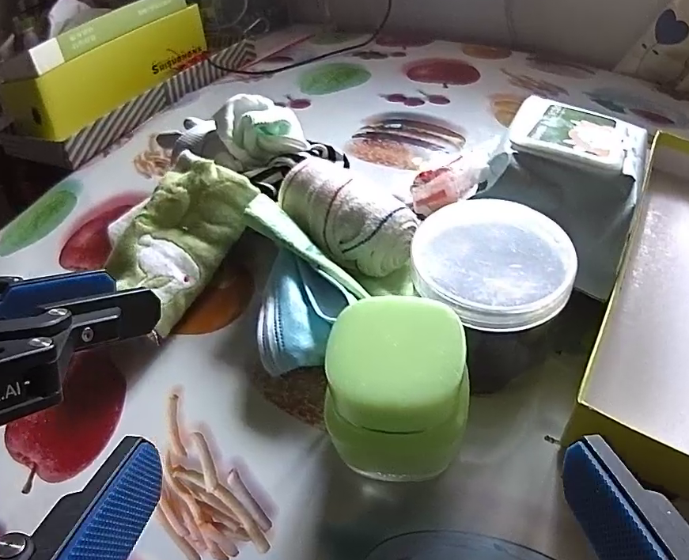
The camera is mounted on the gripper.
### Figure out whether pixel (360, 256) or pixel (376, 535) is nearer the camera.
pixel (376, 535)

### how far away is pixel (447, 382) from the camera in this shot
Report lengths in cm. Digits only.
15.0

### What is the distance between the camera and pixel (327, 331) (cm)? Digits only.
22.1

